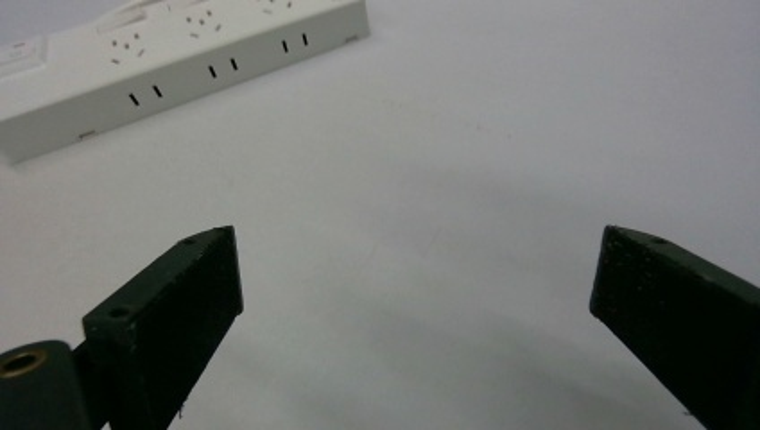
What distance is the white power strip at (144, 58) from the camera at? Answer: About 8.2 in from the camera.
